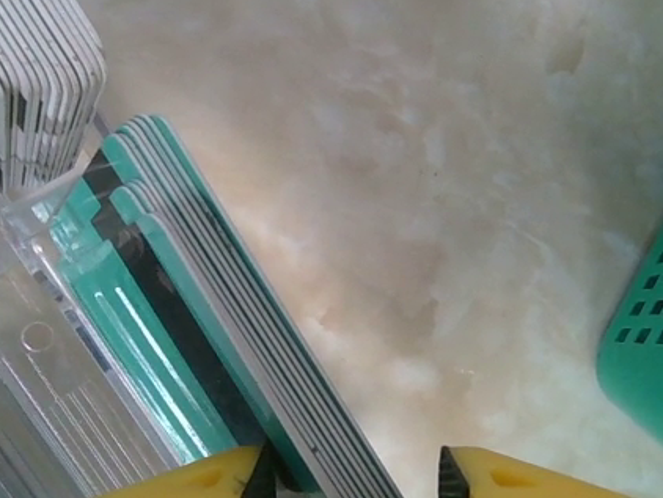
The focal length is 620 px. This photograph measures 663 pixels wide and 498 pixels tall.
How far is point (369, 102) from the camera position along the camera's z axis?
8.29 inches

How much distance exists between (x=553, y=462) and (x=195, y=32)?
195mm

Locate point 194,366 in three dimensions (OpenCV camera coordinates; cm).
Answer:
(-2.0, 1.7, 9.0)

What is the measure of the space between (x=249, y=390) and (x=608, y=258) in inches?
7.20

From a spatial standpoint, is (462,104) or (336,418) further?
(462,104)

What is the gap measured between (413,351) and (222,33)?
0.124m

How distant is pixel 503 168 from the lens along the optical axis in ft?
0.721

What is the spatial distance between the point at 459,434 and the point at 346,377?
4.6cm

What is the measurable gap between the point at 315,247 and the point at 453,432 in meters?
0.082

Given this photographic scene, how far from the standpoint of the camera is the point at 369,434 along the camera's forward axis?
21.0 centimetres

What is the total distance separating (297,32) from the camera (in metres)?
0.206

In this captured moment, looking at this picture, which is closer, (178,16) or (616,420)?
(178,16)

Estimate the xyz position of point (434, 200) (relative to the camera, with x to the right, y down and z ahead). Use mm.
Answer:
(36, -17, 215)

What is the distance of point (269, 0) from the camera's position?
0.669 ft

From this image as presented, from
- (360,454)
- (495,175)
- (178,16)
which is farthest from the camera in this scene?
(495,175)

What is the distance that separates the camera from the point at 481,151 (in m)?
0.218

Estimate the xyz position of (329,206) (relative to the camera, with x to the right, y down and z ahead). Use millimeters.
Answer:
(-1, -14, 208)

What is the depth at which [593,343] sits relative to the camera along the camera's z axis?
0.227m

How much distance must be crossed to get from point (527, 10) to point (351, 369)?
0.144 m

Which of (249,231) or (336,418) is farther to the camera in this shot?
(249,231)

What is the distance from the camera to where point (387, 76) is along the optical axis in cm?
21.2

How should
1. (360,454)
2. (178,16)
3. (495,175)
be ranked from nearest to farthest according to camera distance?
(360,454)
(178,16)
(495,175)

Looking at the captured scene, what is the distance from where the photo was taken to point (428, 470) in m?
0.214
